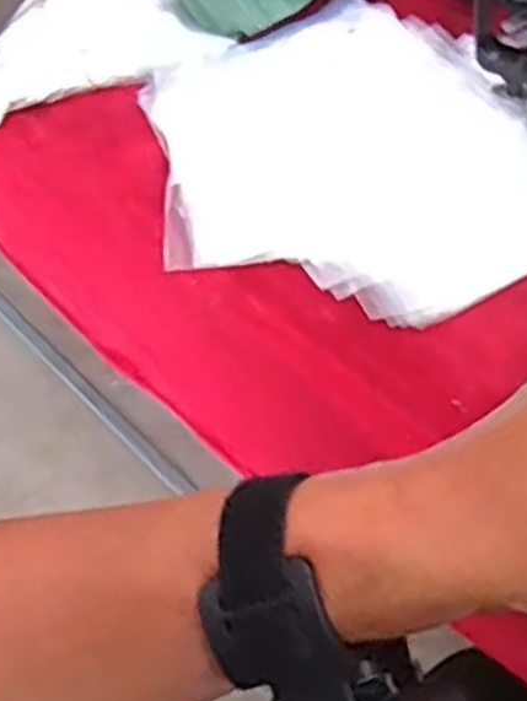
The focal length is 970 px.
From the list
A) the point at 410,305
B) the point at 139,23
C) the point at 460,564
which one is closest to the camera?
the point at 460,564

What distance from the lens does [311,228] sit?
518mm

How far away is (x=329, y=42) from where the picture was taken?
1.968ft

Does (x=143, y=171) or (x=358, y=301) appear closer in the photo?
(x=358, y=301)

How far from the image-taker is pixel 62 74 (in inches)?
24.01

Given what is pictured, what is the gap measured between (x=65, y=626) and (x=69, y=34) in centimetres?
42.5

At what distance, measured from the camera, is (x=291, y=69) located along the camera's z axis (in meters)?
0.595

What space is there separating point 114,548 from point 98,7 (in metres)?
0.422

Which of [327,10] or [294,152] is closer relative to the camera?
[294,152]

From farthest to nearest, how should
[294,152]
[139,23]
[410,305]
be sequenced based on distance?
[139,23]
[294,152]
[410,305]

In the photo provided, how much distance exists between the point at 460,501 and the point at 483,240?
0.262 metres

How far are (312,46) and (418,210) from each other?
162mm

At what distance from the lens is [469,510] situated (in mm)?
254

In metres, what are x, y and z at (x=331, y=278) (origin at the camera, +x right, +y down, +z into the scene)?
(0.035, -0.037, 0.498)

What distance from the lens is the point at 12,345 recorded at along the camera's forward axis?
1.342 metres

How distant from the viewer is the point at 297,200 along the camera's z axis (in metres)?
0.529

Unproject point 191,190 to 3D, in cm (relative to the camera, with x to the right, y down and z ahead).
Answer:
(-4.1, -9.1, 55.2)

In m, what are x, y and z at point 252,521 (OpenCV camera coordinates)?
(-0.003, 0.048, 0.285)

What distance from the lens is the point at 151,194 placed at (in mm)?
557

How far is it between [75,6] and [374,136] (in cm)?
22.3

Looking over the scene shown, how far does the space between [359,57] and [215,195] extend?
13.4 centimetres

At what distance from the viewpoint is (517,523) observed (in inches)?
9.74
